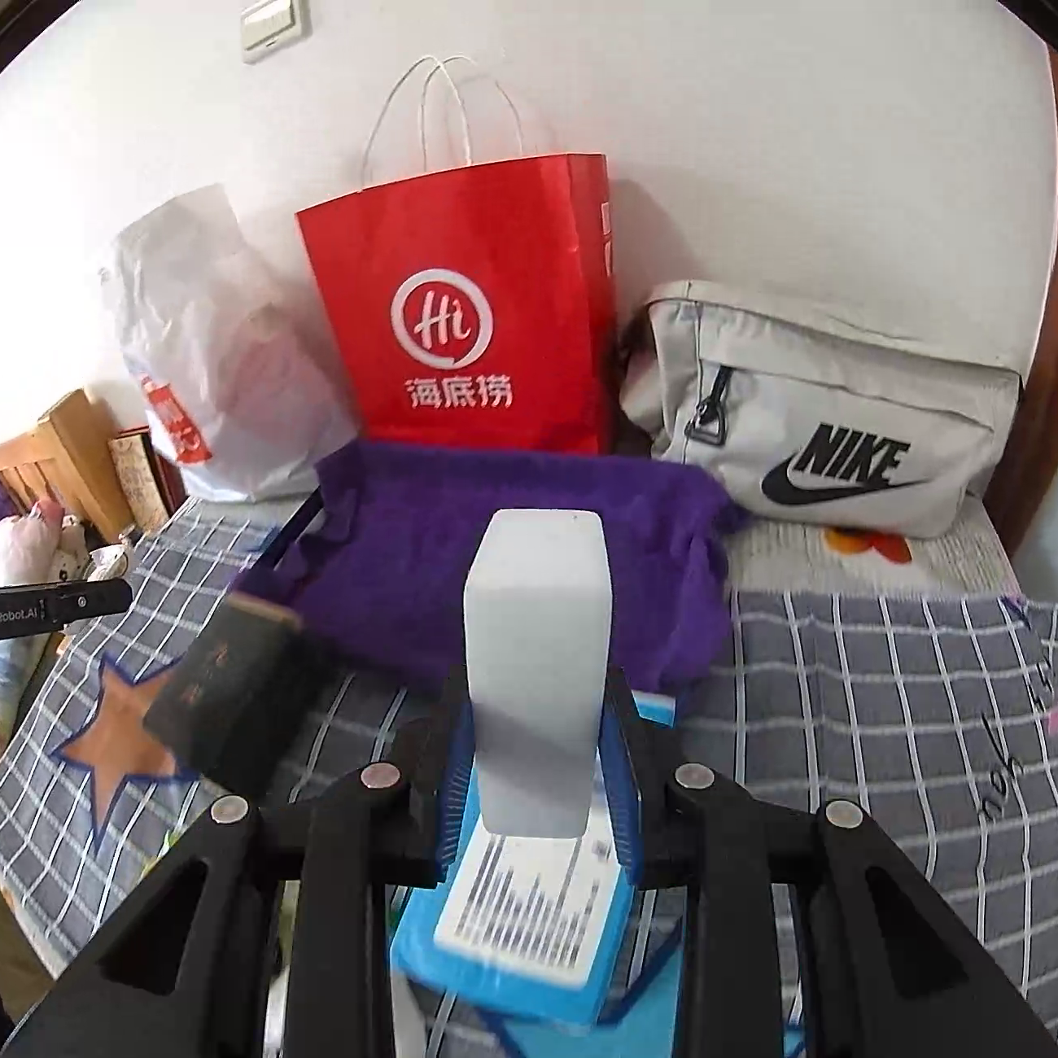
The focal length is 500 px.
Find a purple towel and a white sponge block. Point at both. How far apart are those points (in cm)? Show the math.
Purple towel: at (374, 582), depth ≈ 37.6 cm
White sponge block: at (537, 592), depth ≈ 9.8 cm
Gap across the image ≈ 12.8 cm
Depth gap = 37.6 - 9.8 = 27.8 cm
Total distance = √(gap across the image² + depth gap²) = √(12.8² + 27.8²) = 30.6 cm
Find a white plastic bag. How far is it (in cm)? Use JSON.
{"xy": [243, 409], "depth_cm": 38.1}
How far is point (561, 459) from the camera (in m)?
0.407
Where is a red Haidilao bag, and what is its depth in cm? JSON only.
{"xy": [465, 288], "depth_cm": 33.1}
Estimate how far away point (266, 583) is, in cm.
35.6
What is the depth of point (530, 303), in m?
0.331
